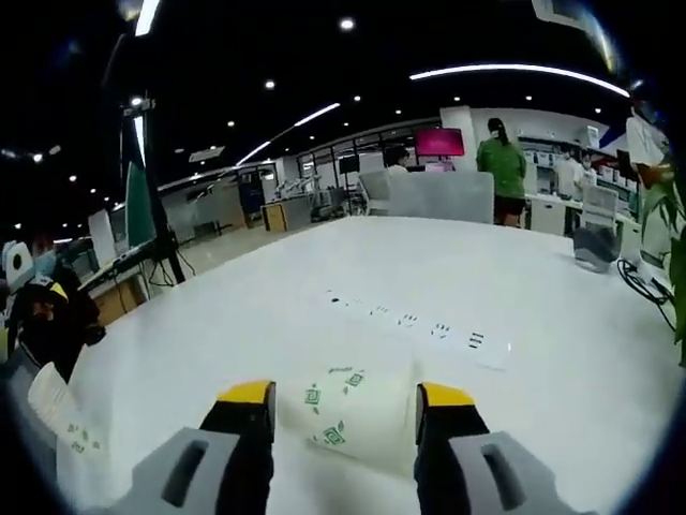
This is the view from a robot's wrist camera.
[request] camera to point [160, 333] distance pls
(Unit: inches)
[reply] 12.0 in, roughly.
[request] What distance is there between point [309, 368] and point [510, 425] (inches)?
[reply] That's roughly 7.7 in.
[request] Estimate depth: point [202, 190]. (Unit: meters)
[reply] I'd say 4.929 m.
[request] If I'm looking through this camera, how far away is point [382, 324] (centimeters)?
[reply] Looks like 26.5 cm.
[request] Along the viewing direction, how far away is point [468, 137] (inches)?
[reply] The depth is 139.1 in.
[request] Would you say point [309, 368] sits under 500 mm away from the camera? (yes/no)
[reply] Yes.
